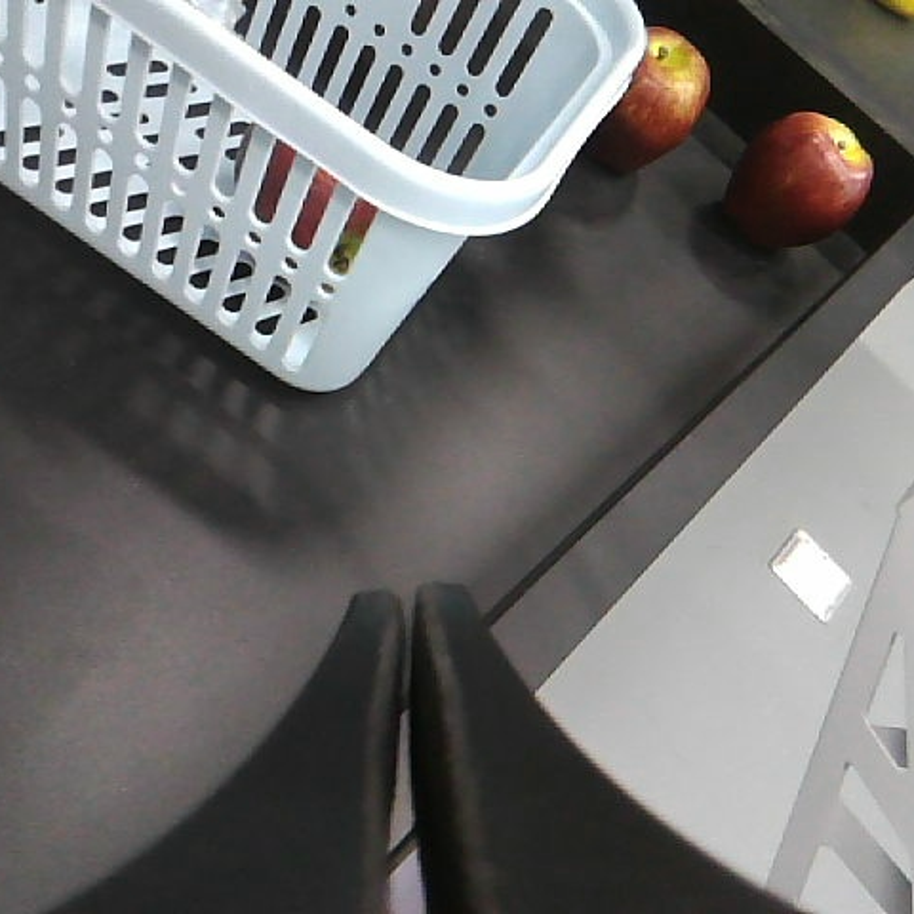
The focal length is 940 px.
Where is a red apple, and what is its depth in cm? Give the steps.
Location: (802, 179)
Endpoints: (754, 140), (841, 226)
Apparent size = sqrt((841 - 754)^2 + (226 - 140)^2) = 122 px
Physical size ≈ 7.4 cm
Distance from the camera = focal length * physical size / apparent size = 940 * 7.4 / 122 = 57.0 cm
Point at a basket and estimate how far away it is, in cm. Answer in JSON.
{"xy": [206, 147], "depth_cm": 32.0}
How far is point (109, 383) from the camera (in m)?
0.37
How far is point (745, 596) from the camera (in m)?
1.40
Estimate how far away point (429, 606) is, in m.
0.11
